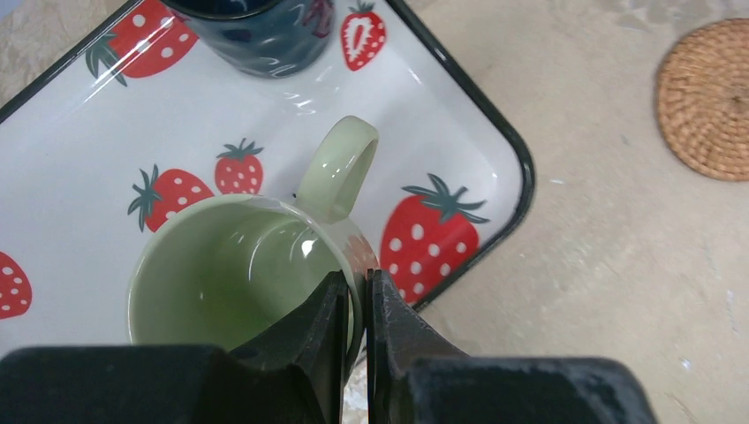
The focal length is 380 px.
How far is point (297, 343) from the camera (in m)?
0.078
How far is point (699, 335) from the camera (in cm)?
25.4
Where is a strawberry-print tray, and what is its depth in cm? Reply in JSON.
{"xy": [144, 130], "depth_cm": 24.8}
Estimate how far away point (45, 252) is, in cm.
24.8
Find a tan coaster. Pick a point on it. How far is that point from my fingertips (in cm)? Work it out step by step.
Where the fingertips would meet: pixel (360, 280), depth ≈ 14.8 cm
Tan coaster: pixel (703, 77), depth ≈ 24.8 cm
Forward = object depth − fingertip depth = 24.8 − 14.8 = 10.0 cm
Right of the fingertips ≈ 22.1 cm
Down from the fingertips ≈ -11.6 cm
Total distance = √(forward² + right² + down²) = √(10.0² + 22.1² + (-11.6)²) = 26.9 cm
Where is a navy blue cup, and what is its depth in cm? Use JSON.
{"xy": [268, 34], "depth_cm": 18.6}
